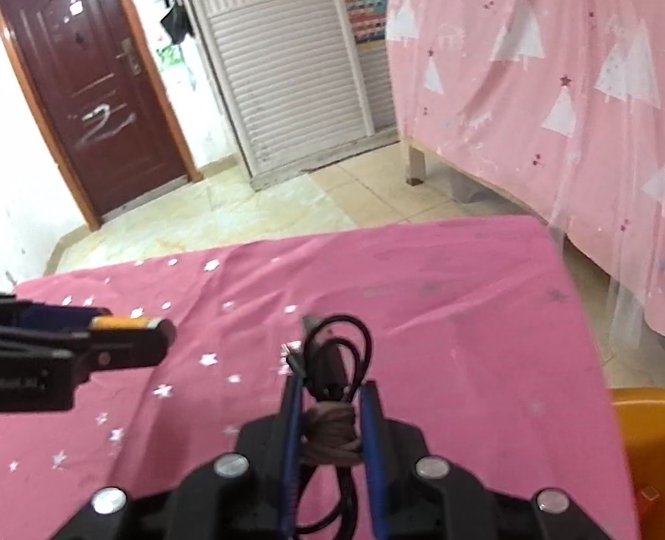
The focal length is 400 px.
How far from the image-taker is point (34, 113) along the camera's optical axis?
6.324 ft

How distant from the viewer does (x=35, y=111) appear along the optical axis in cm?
192.5

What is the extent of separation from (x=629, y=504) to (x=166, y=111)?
2.756 m

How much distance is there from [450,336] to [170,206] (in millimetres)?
2506

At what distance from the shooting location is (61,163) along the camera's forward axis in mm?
2187

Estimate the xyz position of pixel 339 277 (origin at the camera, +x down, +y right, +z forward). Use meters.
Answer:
(0.004, 0.005, 0.257)

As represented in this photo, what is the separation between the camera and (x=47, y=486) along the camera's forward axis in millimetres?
168

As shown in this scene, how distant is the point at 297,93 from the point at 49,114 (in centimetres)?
170.9

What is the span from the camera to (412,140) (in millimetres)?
1687

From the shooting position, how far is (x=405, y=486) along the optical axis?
7.2 centimetres

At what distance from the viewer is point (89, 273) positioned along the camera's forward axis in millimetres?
354

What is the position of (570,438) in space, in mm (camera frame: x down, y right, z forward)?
(72, 105, 139)

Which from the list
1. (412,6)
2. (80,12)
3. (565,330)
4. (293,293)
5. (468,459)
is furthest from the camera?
(80,12)

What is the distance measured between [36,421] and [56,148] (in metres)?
2.702

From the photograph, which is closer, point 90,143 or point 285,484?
point 285,484

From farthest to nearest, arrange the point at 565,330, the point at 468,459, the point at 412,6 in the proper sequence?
the point at 412,6, the point at 565,330, the point at 468,459

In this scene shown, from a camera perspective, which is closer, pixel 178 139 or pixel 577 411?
pixel 577 411

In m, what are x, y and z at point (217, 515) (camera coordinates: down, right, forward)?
(0.045, -0.021, 0.060)

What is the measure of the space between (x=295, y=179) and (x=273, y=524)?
7.404ft

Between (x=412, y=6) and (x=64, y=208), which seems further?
(x=64, y=208)

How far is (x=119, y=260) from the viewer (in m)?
2.012

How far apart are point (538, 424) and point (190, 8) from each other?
2125 millimetres

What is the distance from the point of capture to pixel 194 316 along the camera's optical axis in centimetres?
26.1
